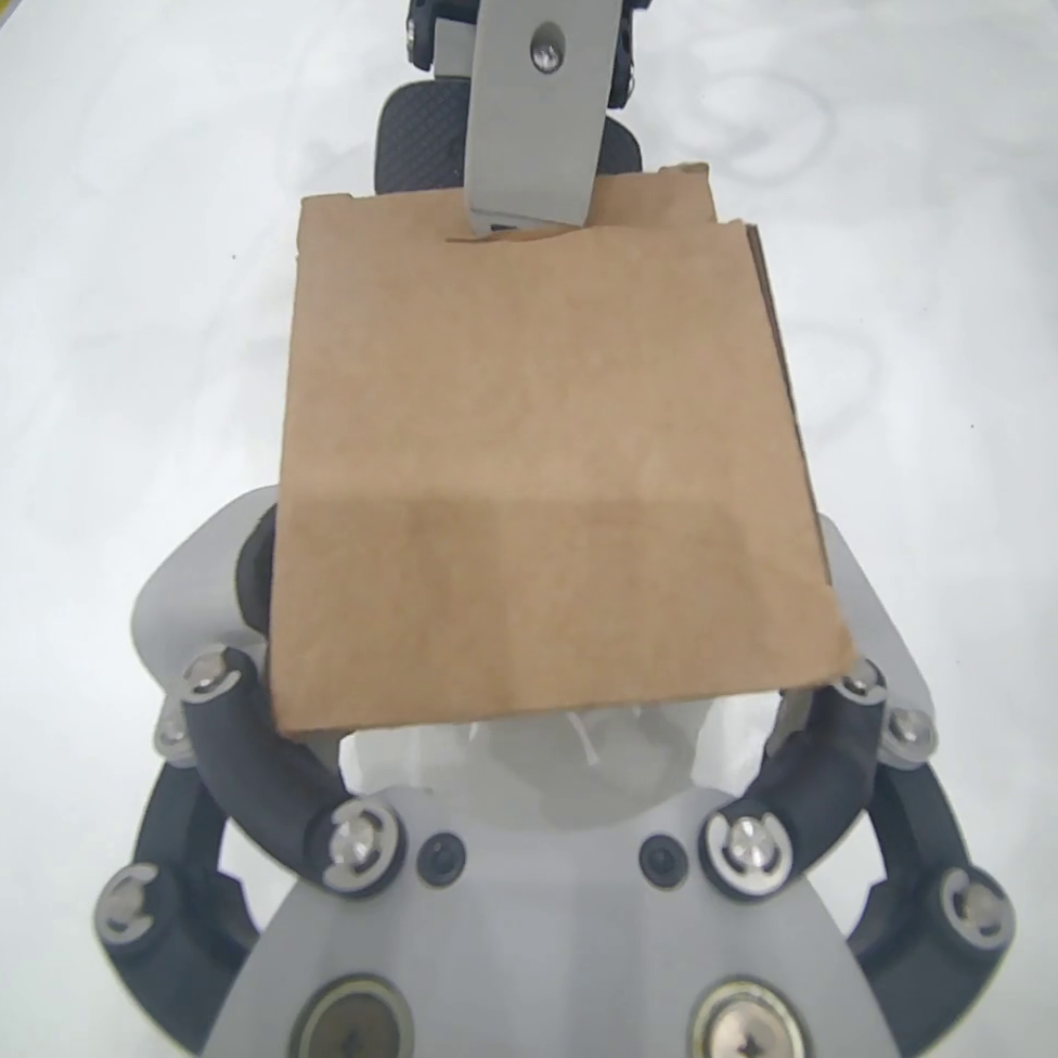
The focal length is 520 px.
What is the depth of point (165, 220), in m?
0.198
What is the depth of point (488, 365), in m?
0.083
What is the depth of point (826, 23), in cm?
23.7
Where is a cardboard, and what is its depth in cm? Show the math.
Location: (544, 491)
Opposite edges: (282, 467), (795, 425)
Size in pixels = sqrt((795 - 282)^2 + (467 - 425)^2) = 515 px
True size ≈ 7.8 cm
Depth = focal length * true size / size in pixels = 520 * 7.8 / 515 = 7.9 cm
